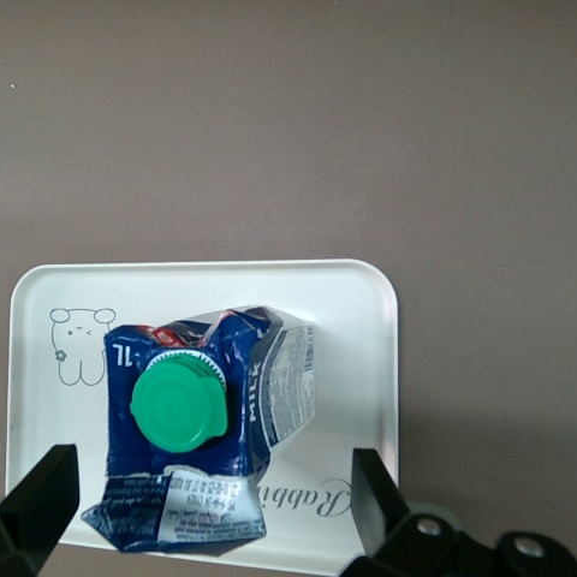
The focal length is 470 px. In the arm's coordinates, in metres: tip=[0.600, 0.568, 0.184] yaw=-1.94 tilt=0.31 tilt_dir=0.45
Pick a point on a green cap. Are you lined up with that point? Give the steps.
Green cap: at (179, 393)
Spot straight below the gripper: (220, 459)
Gap right in the picture ~ -0.009 m
Gap up in the picture ~ 0.024 m
Picture right, in the arm's axes = (cos(yaw), sin(yaw)) = (cos(-1.94), sin(-1.94)) = (-0.361, -0.933)
Picture up, in the arm's axes = (-sin(yaw), cos(yaw)) = (0.933, -0.361)
Move = gap right * picture right + gap up * picture up = -0.009 * (-0.361, -0.933) + 0.024 * (0.933, -0.361) = (0.026, 0.000) m
Target = tip + move = (0.600, 0.568) + (0.026, 0.000) = (0.626, 0.568) m
Length of the move = sqrt(0.026**2 + 0.000**2) = 0.026 m
Lined up (within 0.02 m)? 0.026 >= 0.02, so no
